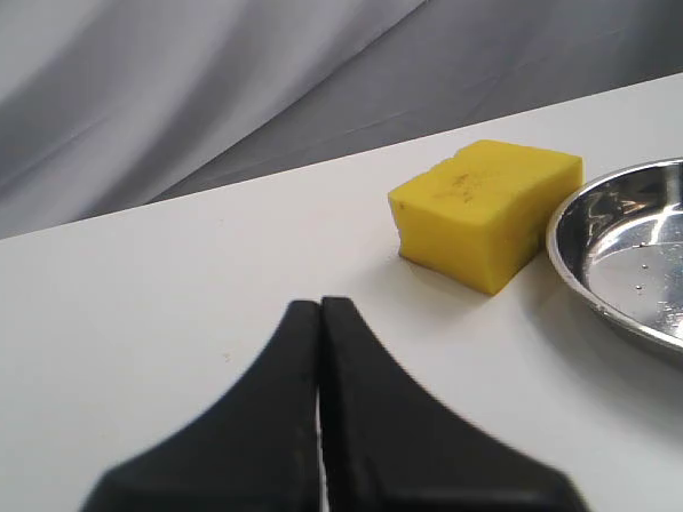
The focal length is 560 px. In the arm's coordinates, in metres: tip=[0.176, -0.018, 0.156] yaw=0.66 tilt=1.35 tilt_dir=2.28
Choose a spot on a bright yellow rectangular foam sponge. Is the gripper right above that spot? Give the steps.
Bright yellow rectangular foam sponge: pixel (473, 215)
Where the gripper would land: below the image
Error right in the image ~ 0.080 m
Error up in the image ~ 0.242 m
Image right, in the arm's axes = (cos(yaw), sin(yaw)) = (cos(0.66), sin(0.66)) = (0.790, 0.613)
Image up, in the arm's axes = (-sin(yaw), cos(yaw)) = (-0.613, 0.790)
Move = error right * image right + error up * image up = 0.080 * (0.790, 0.613) + 0.242 * (-0.613, 0.790) = (-0.085, 0.240) m
Goal = tip + move = (0.176, -0.018) + (-0.085, 0.240) = (0.091, 0.222) m
Length of the move = sqrt((-0.085)**2 + 0.240**2) = 0.255 m
Lined up (within 0.02 m)? 0.255 >= 0.02, so no
